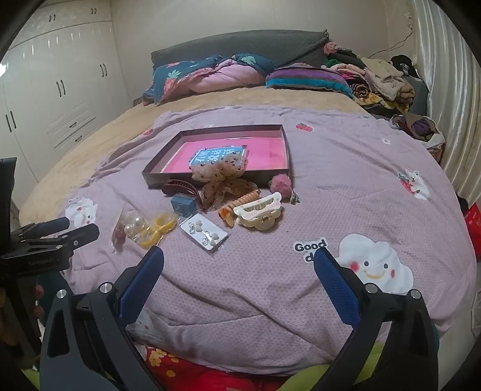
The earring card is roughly 4 cm across.
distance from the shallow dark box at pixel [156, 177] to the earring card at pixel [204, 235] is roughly 18 cm
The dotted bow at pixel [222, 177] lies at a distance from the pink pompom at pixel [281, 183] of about 10 cm.
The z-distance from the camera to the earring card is 27 cm.
